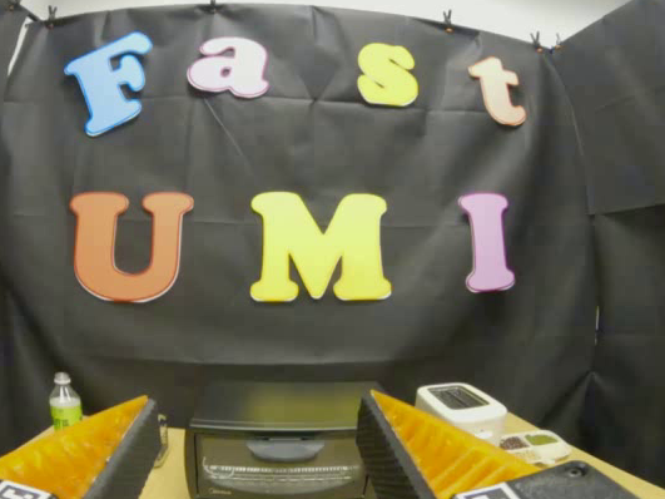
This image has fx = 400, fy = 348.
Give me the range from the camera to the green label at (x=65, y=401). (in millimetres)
541 mm
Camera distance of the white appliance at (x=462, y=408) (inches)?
26.6 in
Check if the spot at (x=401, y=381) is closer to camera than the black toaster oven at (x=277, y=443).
No
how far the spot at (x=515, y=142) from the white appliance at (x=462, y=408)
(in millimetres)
942 mm
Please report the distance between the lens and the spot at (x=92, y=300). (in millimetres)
827 mm
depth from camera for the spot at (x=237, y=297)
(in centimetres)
93.2 cm
